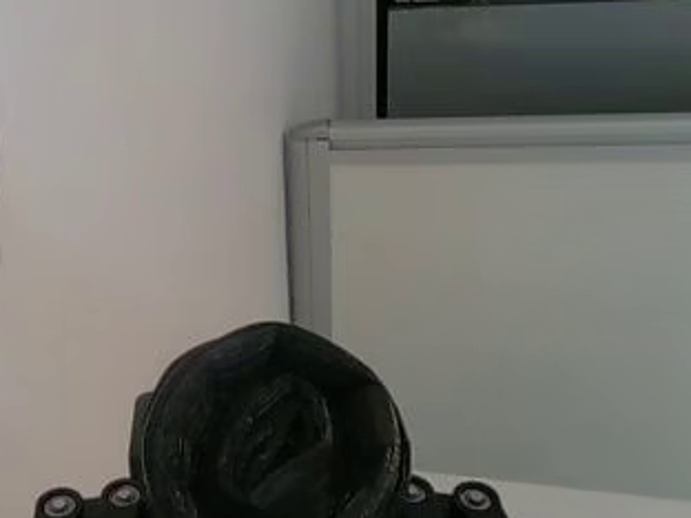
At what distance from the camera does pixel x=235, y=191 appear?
Roughly 660 millimeters.
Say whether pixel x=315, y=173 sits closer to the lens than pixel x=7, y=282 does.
No.
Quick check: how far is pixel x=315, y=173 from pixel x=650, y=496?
Around 459 millimeters.
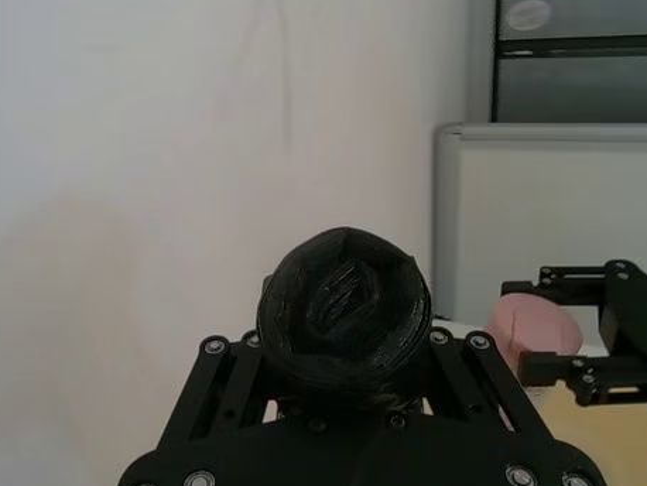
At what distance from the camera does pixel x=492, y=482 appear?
Roughly 113 millimeters.
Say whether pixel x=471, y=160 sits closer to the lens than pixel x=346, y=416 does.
No.
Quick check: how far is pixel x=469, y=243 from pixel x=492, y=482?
Around 783 millimeters.
